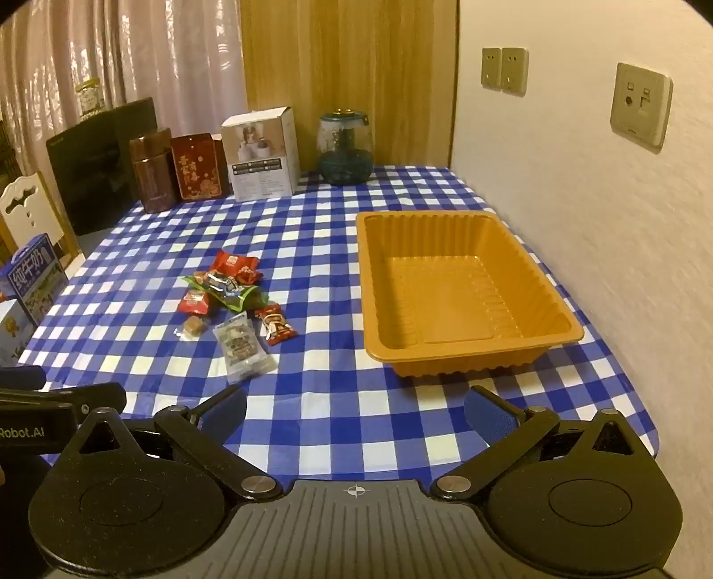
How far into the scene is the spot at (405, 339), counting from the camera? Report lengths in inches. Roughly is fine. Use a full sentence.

The spot at (405, 339) is at a depth of 14 inches.

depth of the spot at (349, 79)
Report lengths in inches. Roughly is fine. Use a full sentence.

The spot at (349, 79) lies at roughly 25 inches from the camera.

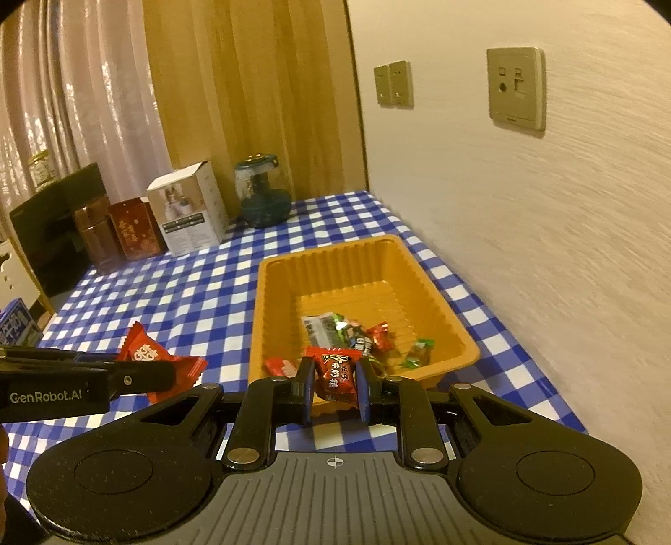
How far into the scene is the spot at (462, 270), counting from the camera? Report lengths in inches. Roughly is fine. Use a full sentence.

The spot at (462, 270) is at a depth of 18 inches.

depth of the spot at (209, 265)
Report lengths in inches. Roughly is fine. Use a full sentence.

The spot at (209, 265) lies at roughly 25 inches from the camera.

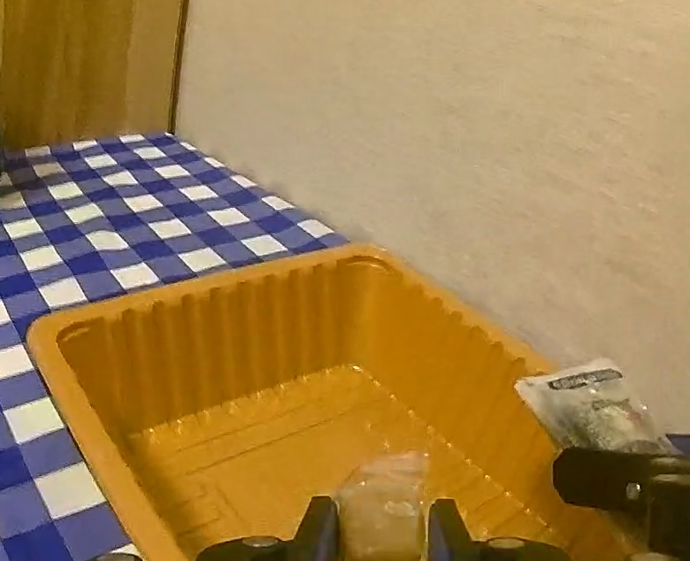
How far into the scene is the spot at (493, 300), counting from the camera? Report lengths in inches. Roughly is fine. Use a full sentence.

The spot at (493, 300) is at a depth of 18 inches.

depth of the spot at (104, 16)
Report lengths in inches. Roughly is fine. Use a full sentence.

The spot at (104, 16) lies at roughly 24 inches from the camera.

